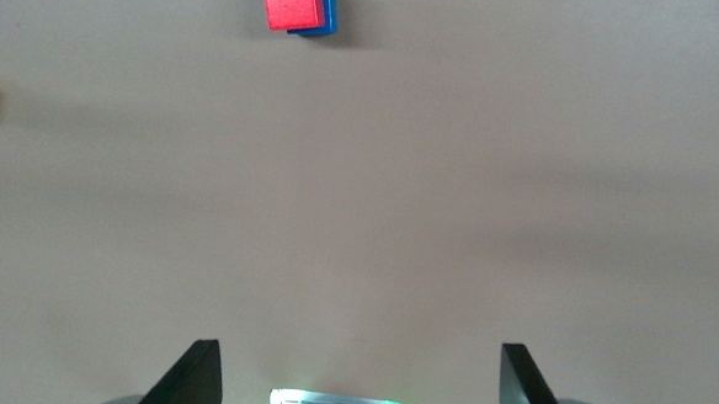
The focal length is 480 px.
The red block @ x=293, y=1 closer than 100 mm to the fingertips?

no

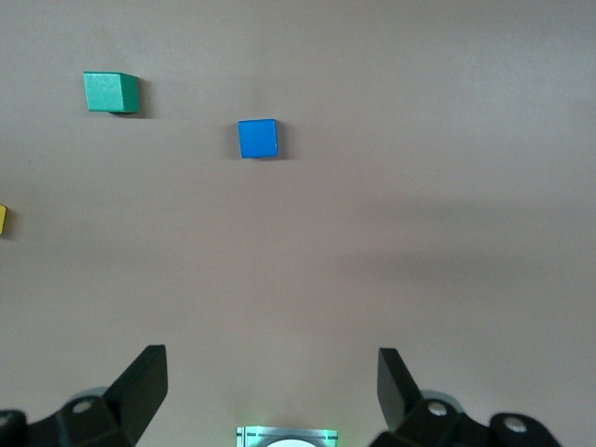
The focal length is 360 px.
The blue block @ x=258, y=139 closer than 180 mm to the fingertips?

no

